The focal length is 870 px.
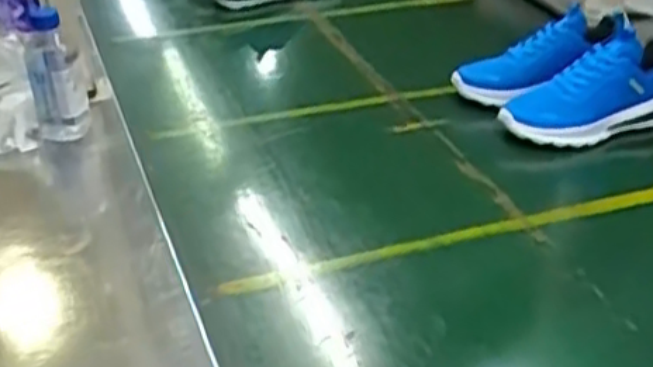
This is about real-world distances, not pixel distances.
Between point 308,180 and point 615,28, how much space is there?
463 millimetres

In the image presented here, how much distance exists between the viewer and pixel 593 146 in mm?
1095

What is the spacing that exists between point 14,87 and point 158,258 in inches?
14.68

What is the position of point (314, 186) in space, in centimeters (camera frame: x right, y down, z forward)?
(-1.4, 0.3, 101.3)

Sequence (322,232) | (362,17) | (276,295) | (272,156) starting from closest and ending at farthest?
(276,295), (322,232), (272,156), (362,17)

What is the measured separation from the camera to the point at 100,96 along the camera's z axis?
1.152 m

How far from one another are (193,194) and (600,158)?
1.679 ft

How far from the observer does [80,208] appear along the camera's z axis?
1.075 metres

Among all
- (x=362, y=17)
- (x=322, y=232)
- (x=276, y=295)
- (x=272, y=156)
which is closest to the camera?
(x=276, y=295)

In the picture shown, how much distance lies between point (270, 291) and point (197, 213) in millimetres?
174

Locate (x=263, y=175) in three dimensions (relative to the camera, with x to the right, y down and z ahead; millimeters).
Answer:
(-74, -10, 1032)

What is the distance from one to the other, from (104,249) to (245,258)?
14.7 centimetres

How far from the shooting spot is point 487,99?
1.153 meters

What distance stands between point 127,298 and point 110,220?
0.169 metres

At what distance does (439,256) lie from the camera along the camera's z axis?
0.911 m

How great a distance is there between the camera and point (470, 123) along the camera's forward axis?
44.35 inches

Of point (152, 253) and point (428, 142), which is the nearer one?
point (152, 253)

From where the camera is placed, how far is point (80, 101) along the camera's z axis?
1.041 meters

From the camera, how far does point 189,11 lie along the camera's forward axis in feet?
5.075

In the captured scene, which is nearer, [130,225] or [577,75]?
[130,225]

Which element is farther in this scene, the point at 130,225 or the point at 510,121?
the point at 510,121

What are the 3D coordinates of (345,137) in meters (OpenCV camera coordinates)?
(0.024, -0.059, 1.109)

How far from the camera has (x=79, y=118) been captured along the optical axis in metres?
1.046
